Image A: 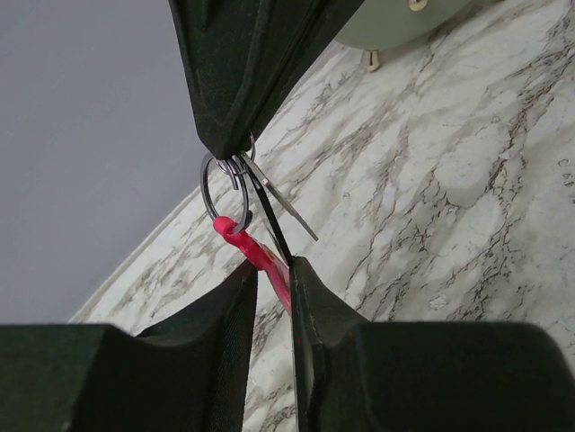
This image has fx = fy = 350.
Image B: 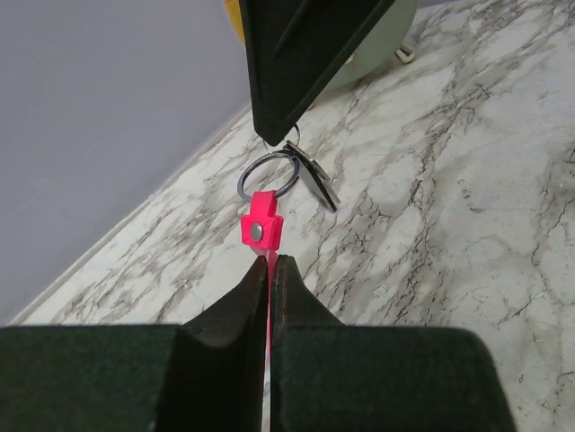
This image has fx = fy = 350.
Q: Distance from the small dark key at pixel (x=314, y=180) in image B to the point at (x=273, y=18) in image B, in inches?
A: 2.9 in.
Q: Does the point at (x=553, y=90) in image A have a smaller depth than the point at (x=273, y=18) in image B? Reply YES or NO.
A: NO.
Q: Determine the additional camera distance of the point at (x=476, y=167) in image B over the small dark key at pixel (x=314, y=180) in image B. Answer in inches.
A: 5.0 in.
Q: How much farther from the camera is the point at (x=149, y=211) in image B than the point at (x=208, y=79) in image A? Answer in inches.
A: 17.6 in.
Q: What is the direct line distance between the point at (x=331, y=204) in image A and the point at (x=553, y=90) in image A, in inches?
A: 7.7 in.
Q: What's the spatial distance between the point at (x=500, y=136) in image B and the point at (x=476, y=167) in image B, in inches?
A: 1.6 in.
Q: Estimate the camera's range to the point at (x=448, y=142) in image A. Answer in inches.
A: 11.7 in.
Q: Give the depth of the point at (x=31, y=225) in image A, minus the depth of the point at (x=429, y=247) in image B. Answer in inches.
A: 9.6 in.
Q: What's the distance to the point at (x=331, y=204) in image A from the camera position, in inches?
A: 13.4 in.
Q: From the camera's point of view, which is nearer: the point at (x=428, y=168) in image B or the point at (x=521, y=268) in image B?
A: The point at (x=521, y=268) in image B.
